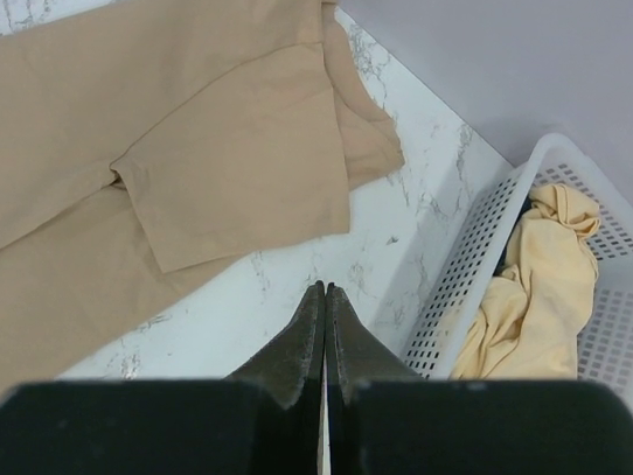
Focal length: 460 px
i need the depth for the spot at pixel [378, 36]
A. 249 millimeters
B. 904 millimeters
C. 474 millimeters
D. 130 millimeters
C

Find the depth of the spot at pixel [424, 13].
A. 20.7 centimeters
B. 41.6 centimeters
B

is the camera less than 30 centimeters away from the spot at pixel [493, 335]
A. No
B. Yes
A

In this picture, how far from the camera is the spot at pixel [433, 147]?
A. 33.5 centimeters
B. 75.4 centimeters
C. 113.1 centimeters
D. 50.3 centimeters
D

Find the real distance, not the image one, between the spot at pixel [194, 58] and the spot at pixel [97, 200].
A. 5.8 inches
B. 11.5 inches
A

